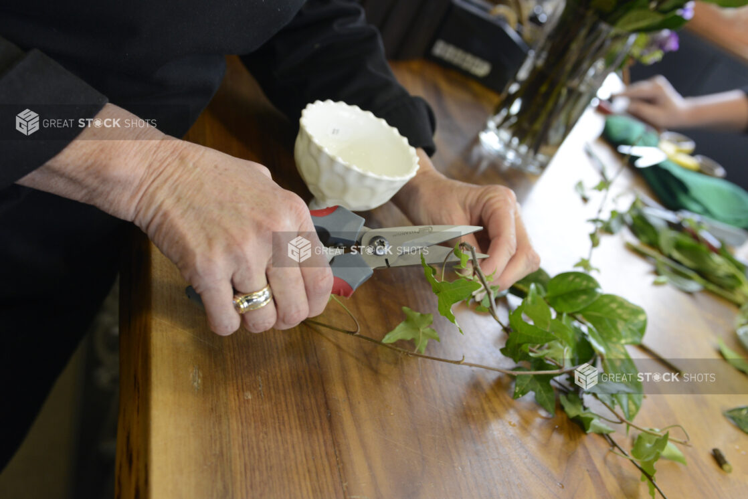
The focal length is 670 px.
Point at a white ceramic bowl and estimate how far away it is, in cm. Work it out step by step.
Pixel: (350, 157)
Endpoints: (298, 130), (405, 182)
Span in the image = √((405 - 298)² + (182 - 130)²) = 119 px
True span ≈ 8.1 cm
Distance = focal length · true span / span in the image = 670 · 8.1 / 119 = 45.6 cm
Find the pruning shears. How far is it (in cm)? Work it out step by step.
Pixel: (376, 246)
Endpoints: (188, 286), (482, 228)
Span in the image = √((482 - 188)² + (286 - 228)²) = 300 px
True span ≈ 18.5 cm
Distance = focal length · true span / span in the image = 670 · 18.5 / 300 = 41.3 cm
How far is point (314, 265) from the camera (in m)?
0.372
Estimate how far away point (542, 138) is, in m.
0.686
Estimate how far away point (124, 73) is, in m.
0.417
